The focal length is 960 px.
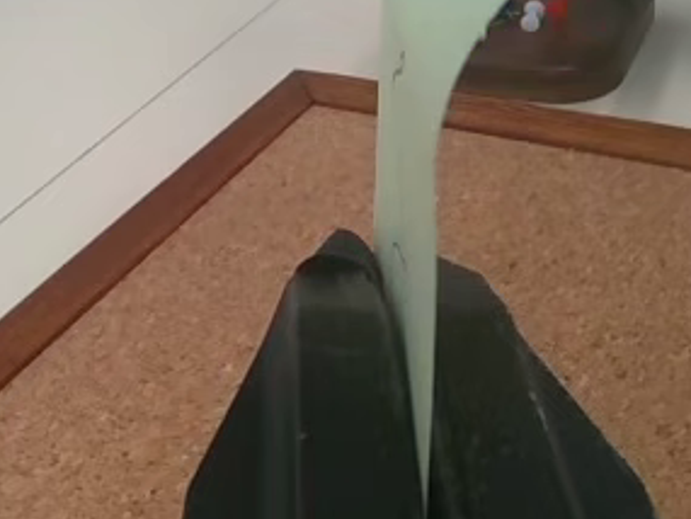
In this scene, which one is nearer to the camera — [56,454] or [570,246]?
[56,454]

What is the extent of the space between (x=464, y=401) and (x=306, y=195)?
20.9 centimetres

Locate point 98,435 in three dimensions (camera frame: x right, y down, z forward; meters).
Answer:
(-0.054, 0.038, 0.208)

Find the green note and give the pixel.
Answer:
[471, 8]

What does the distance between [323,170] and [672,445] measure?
133 millimetres

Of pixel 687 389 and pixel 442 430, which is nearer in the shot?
pixel 442 430

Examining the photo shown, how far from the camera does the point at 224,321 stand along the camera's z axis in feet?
0.767

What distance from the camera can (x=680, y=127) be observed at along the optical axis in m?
0.296

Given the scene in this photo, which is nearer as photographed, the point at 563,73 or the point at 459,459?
the point at 459,459

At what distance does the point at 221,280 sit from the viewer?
24.7cm

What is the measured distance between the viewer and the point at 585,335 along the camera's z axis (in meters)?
0.215

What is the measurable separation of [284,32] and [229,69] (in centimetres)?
3.5

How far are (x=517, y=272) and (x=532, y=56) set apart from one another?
0.391 ft

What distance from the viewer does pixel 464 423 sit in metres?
0.067

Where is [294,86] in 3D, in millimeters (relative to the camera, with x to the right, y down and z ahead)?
(-18, -60, 326)

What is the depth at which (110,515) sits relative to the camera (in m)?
0.191

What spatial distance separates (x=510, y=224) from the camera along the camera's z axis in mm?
251

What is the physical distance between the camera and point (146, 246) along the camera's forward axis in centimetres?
26.1
